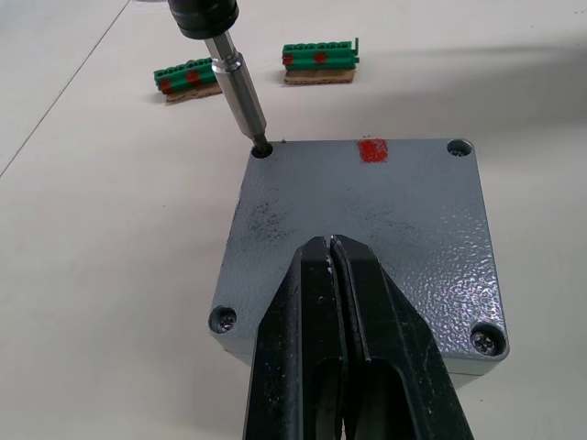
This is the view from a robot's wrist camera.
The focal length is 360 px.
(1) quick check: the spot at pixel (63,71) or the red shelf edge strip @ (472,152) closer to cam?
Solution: not in frame
(2) Please report the distance between the lens and the spot at pixel (200,76).
Solution: about 9.5 in
